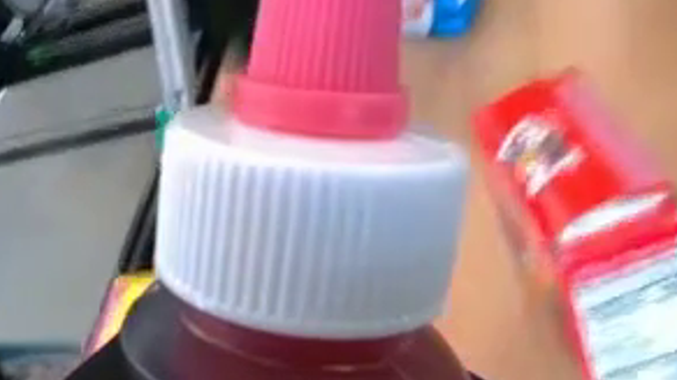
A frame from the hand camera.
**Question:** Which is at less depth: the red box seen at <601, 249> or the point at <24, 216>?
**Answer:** The red box seen at <601, 249>

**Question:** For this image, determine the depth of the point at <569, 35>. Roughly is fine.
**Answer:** 48 cm

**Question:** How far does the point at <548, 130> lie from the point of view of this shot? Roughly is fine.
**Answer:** 26 cm

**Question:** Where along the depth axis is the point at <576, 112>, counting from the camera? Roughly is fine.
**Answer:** 26 cm

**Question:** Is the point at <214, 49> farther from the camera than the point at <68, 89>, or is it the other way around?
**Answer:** The point at <68, 89>

